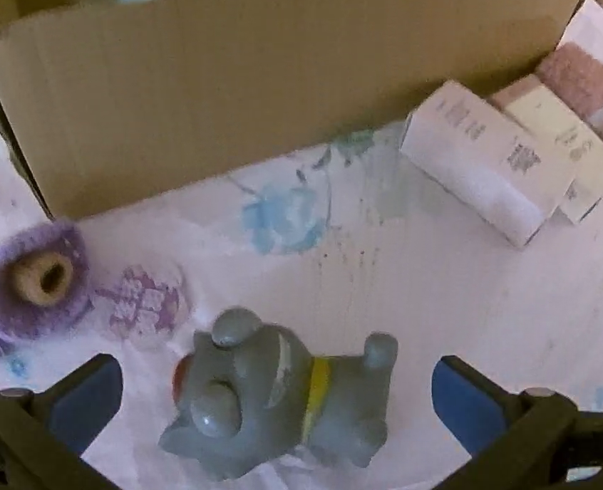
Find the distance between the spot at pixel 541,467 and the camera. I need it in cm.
About 7.3 centimetres from the camera.
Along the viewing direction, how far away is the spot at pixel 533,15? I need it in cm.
Maybe 23.2 centimetres.
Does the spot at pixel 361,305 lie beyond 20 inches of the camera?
no
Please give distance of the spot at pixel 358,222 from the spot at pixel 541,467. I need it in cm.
It's about 16.9 centimetres.
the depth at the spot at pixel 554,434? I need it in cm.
Roughly 7.8 centimetres.
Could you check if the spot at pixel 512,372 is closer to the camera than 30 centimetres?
yes
